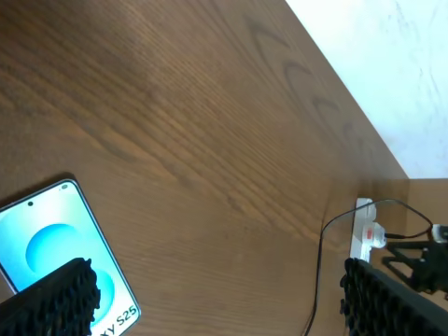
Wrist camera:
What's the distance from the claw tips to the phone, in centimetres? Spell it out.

nineteen centimetres

